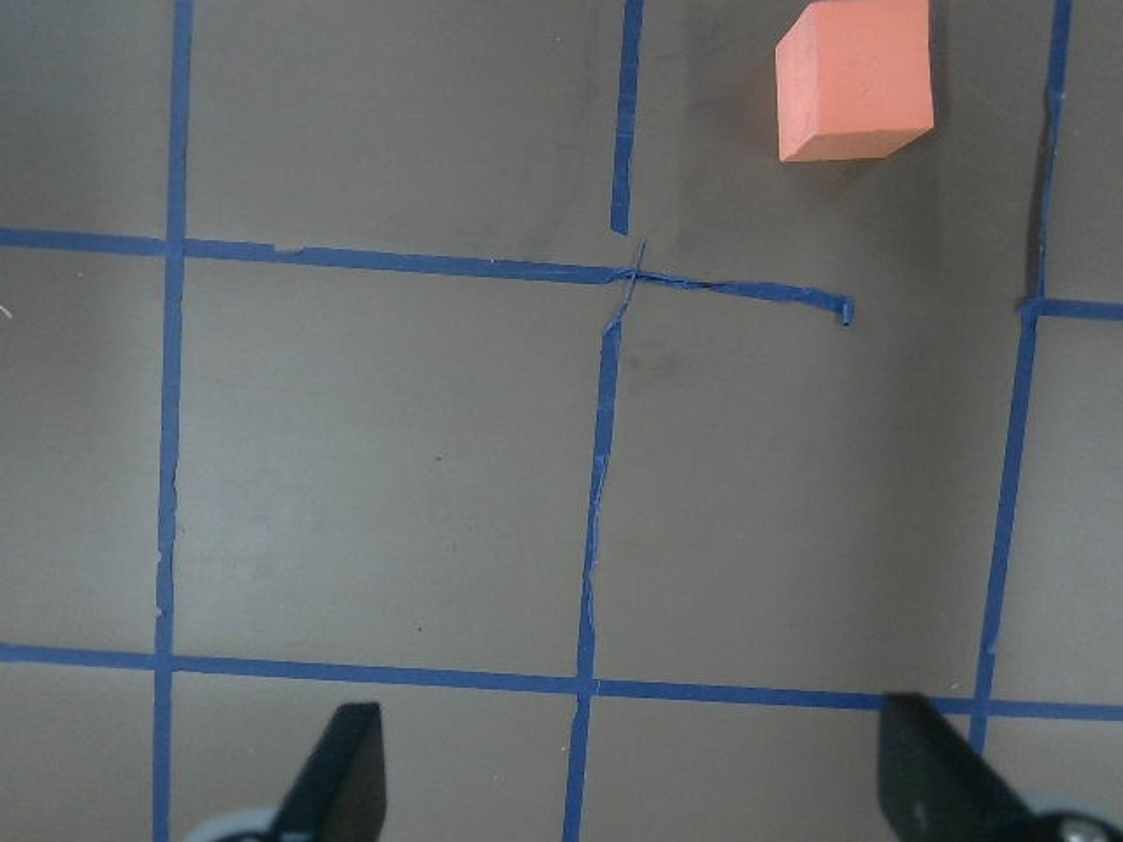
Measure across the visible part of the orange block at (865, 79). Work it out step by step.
Physical span ≈ 7.9 cm
Opposite edges: (775, 82), (929, 77)
Span in pixels = sqrt((929 - 775)^2 + (82 - 77)^2) = 154 px
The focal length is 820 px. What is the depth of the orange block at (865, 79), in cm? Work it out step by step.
Depth = focal length * physical span / span in pixels = 820 * 7.9 / 154 = 42.1 cm
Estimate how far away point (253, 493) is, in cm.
46.4
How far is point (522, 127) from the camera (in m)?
0.45
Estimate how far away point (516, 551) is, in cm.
47.1
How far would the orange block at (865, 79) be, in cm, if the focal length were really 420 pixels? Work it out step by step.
Depth = focal length * physical span / span in pixels = 420 * 7.9 / 154 = 21.5 cm
